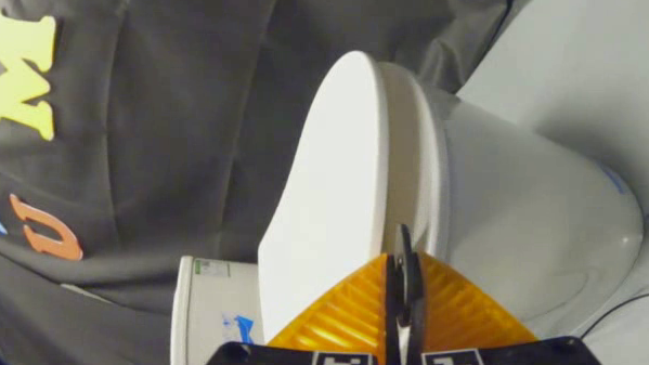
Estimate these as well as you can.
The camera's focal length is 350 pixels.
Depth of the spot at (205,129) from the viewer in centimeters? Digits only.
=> 97.1
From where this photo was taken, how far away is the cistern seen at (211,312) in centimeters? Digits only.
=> 52.5
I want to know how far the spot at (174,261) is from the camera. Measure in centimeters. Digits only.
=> 127.4
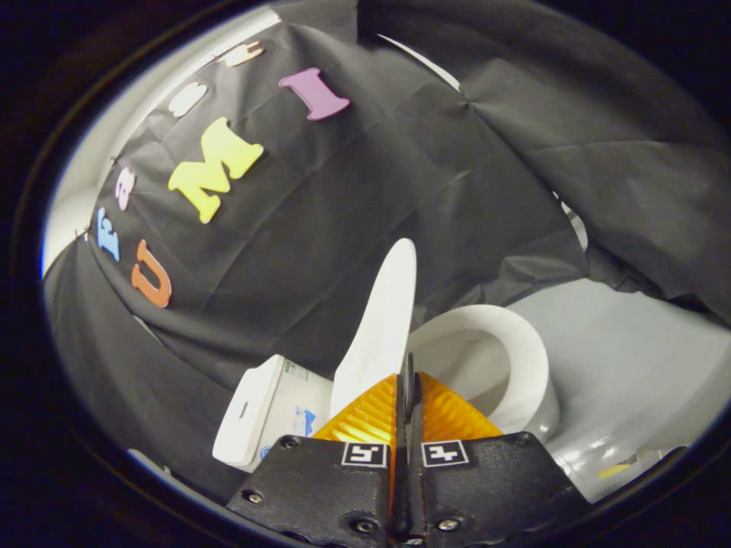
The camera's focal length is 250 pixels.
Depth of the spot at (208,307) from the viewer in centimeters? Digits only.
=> 100.8
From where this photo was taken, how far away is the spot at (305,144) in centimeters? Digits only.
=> 75.0
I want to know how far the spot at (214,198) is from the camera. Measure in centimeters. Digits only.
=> 79.1
